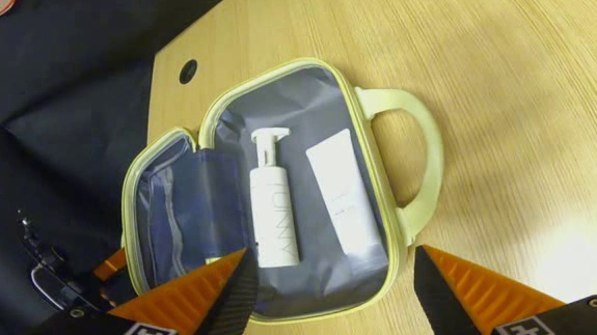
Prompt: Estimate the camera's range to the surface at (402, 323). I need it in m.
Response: 0.308 m.

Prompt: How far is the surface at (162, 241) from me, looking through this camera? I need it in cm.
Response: 48.2 cm.

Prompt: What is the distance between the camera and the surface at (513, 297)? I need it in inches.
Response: 3.7 in.

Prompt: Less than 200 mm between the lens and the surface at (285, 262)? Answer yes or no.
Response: No.

